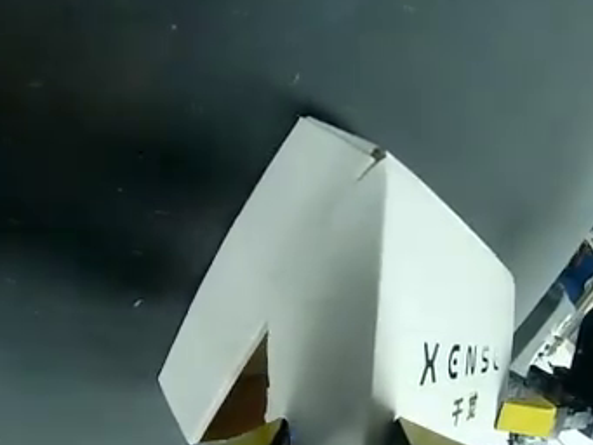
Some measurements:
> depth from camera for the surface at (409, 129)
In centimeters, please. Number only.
16
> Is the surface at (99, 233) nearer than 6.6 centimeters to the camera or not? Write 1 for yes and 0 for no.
0
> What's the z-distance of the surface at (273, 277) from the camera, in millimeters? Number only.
119
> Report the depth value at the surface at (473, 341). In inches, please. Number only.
6
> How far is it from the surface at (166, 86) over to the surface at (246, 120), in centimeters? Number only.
3
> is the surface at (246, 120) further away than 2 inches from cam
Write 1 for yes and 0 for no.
1
